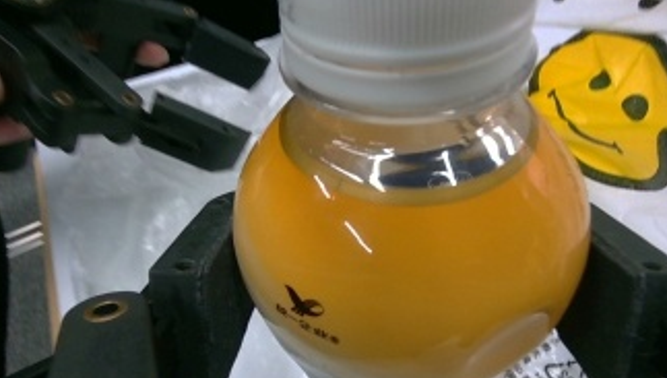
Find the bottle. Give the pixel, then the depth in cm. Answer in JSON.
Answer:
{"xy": [405, 253], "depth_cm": 5.8}

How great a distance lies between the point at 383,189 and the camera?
0.197ft

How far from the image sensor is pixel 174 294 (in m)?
0.071

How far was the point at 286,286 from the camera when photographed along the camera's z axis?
0.214ft

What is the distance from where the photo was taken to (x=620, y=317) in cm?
7.0

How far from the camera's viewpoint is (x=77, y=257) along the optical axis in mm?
251

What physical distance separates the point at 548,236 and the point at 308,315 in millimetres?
36

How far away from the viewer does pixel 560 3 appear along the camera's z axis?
8.46 inches

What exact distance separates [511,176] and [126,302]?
59mm

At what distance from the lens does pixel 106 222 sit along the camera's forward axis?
0.263m

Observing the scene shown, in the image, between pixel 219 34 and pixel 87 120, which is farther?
pixel 219 34

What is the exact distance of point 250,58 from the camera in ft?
0.798

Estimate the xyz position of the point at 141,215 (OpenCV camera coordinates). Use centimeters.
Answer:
(-10.9, 1.5, 26.1)

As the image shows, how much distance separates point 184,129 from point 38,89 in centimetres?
4.8

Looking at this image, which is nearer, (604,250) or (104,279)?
(604,250)

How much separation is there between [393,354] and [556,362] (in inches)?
5.68

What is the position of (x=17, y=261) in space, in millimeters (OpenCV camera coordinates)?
(-802, 184, 1177)

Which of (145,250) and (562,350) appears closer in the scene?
(562,350)
